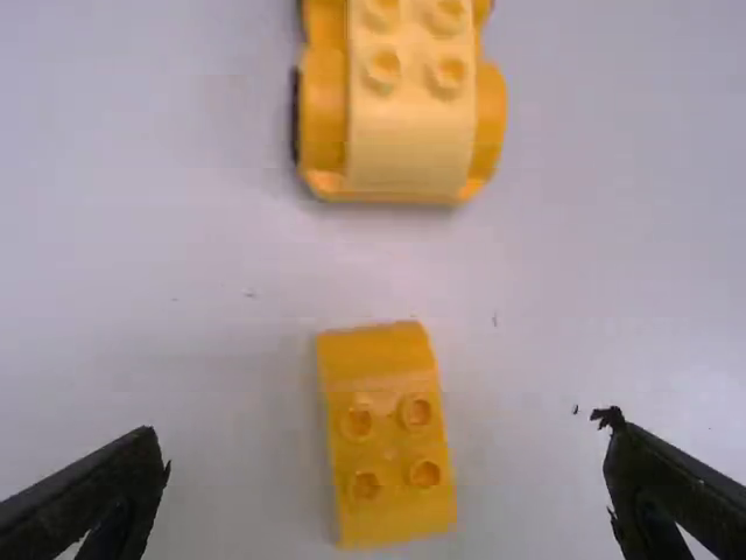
(1) Can you tell me the distance from the gripper's fingers to the yellow curved block at pixel (402, 105) (metres)? Round it. Digits only.
Solution: 0.08
